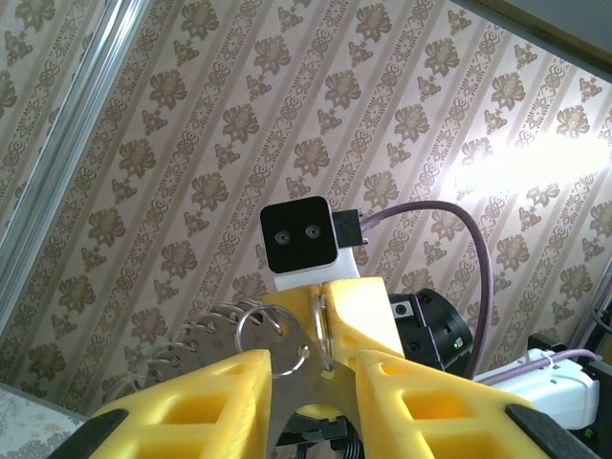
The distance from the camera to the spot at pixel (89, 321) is 0.672 meters.
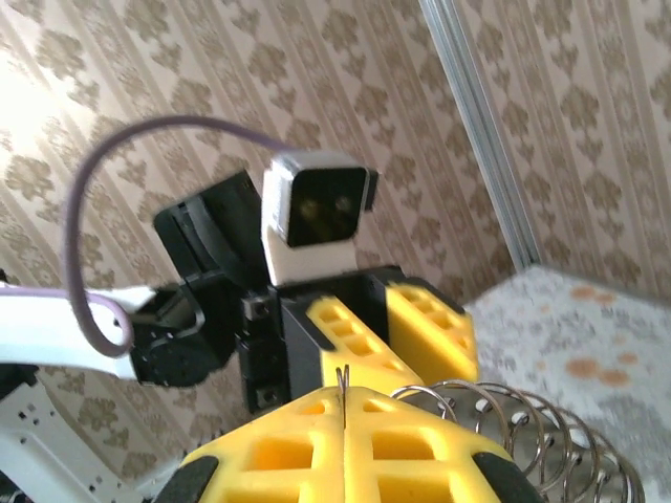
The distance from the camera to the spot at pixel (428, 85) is 0.768 meters.
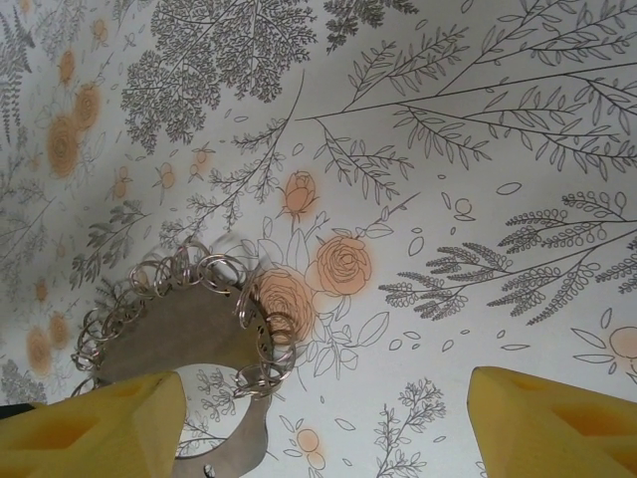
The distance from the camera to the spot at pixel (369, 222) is 0.164 meters.
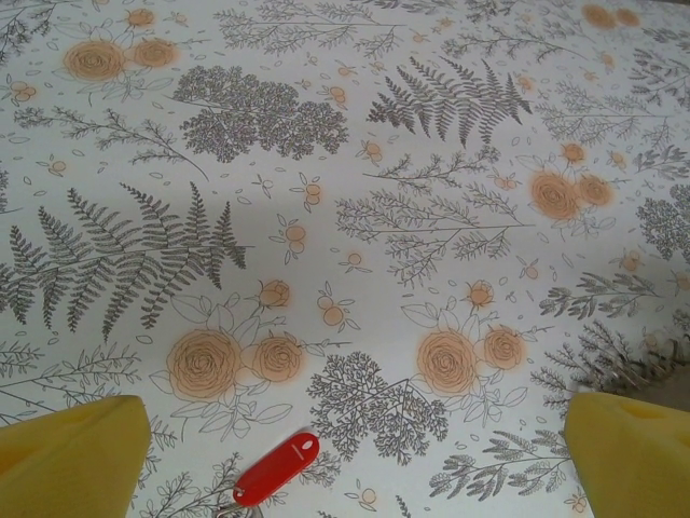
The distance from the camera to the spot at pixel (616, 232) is 0.338 meters.
